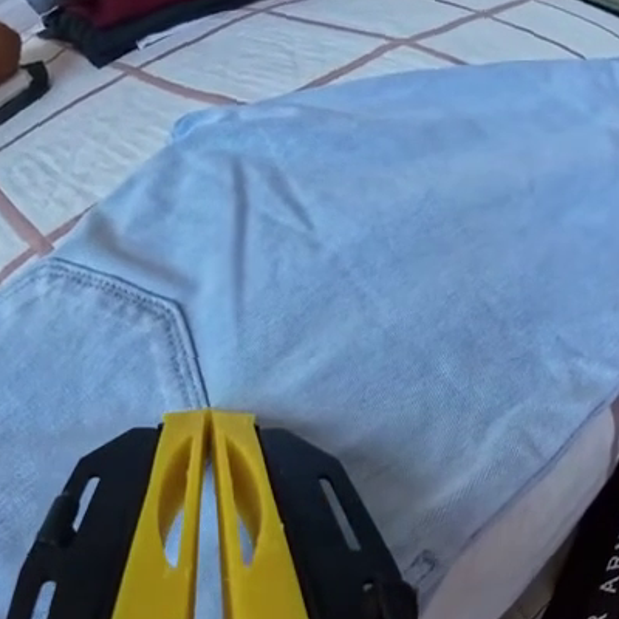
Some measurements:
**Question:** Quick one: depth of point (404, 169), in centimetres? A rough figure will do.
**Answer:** Its depth is about 31 centimetres.

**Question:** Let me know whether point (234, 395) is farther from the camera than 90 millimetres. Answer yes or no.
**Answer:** Yes.

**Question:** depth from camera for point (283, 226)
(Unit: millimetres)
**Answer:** Close to 276 millimetres.

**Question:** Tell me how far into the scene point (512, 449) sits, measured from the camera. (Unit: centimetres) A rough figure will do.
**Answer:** Roughly 21 centimetres from the viewpoint.

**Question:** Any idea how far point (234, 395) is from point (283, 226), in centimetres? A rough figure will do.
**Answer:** Best guess: 12 centimetres.

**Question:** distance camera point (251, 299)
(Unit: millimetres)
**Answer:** Roughly 245 millimetres.

